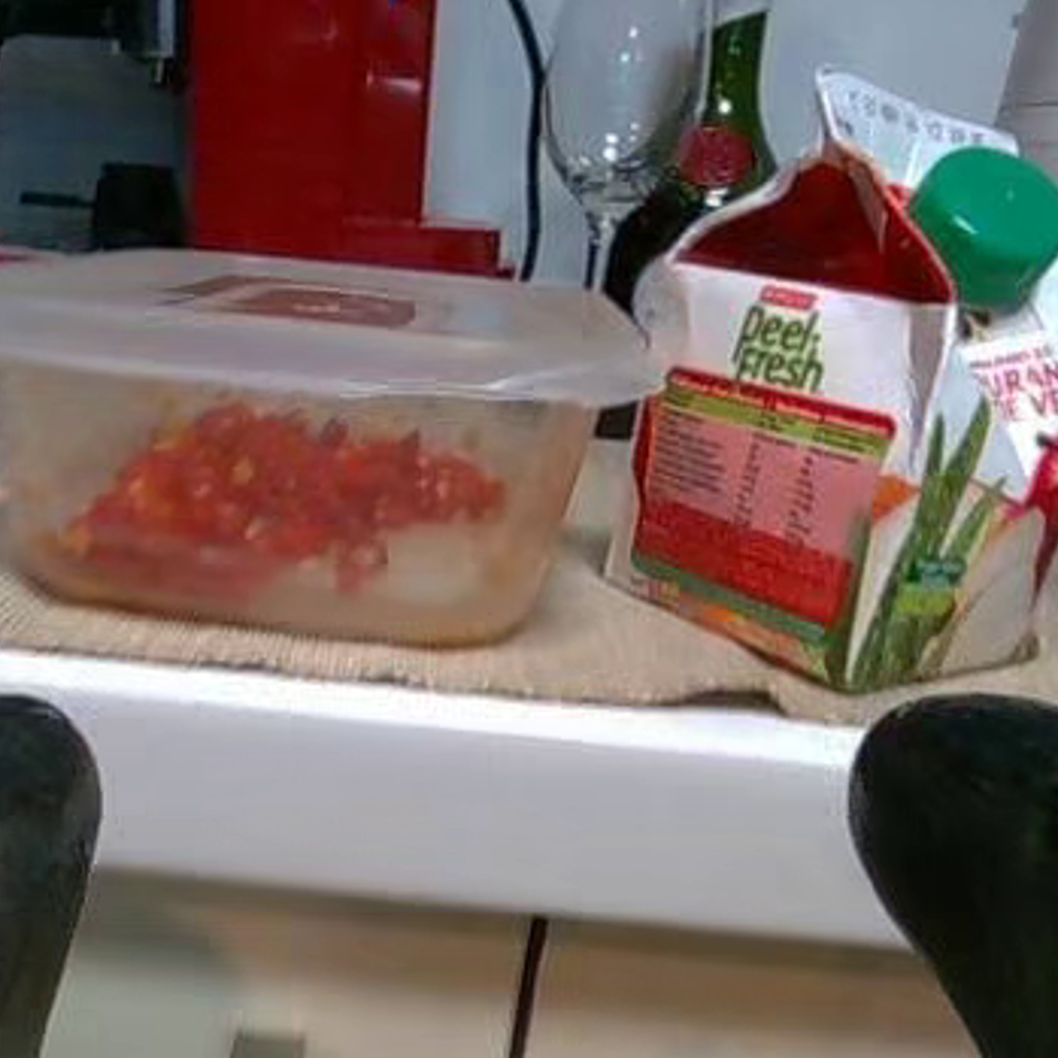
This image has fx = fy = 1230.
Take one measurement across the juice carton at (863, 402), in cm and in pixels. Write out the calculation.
Actual span ≈ 11.3 cm
Opposite edges: (768, 653), (970, 124)
Span in the image = √((970 - 768)² + (653 - 124)²) = 566 px
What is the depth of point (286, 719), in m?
0.212
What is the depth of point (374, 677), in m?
0.223
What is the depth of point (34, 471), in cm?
22.7
